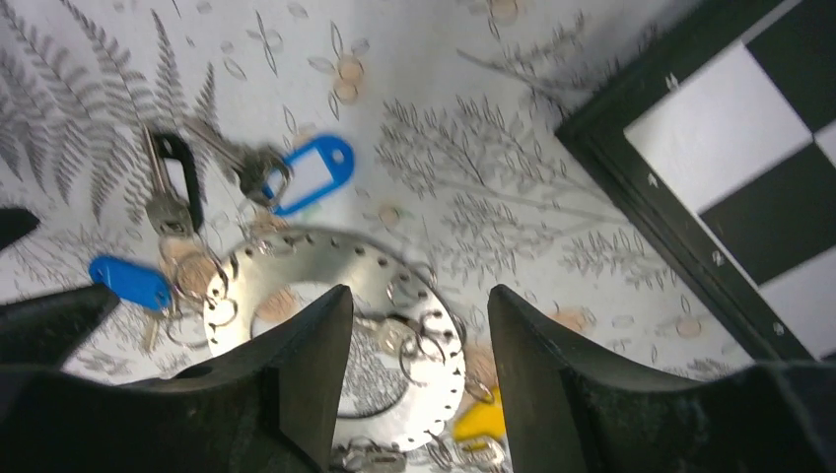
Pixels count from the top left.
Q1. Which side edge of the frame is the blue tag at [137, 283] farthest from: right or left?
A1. right

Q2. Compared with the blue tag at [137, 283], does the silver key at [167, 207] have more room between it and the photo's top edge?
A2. no

